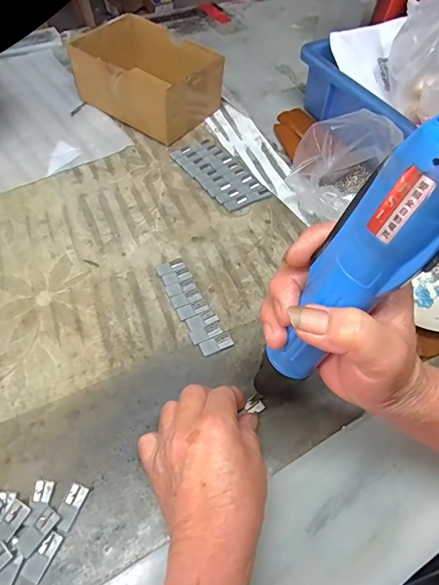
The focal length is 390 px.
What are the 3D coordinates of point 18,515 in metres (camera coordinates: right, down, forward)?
(-0.138, 0.153, 0.270)

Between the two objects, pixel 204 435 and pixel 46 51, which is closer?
pixel 204 435

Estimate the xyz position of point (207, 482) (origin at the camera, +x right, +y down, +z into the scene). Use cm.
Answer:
(-0.7, 11.2, 23.2)

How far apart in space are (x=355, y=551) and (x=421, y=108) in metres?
0.485

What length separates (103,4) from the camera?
223.9 cm

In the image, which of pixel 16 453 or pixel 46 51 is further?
pixel 46 51

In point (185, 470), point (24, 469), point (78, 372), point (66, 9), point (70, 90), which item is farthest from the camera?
point (66, 9)

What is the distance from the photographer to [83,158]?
0.482 metres

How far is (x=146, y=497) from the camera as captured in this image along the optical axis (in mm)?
283

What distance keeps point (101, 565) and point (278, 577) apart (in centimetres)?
11.6

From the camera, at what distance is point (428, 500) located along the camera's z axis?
10.86 inches

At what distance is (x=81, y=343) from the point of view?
0.348 meters

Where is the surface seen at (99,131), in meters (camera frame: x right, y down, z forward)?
(-0.156, -0.210, 0.511)

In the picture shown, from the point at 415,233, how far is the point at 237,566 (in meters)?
0.193

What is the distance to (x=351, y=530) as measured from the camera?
268mm

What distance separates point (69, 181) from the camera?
1.513 ft

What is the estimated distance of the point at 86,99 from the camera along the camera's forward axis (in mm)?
533

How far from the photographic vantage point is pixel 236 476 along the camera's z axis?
0.233 metres

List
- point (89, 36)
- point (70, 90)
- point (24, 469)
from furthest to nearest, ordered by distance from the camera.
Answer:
point (70, 90)
point (89, 36)
point (24, 469)

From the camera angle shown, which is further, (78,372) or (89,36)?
(89,36)

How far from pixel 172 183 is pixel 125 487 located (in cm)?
32.6

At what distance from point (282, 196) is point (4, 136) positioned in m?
0.354

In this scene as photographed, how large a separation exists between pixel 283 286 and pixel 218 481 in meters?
0.121
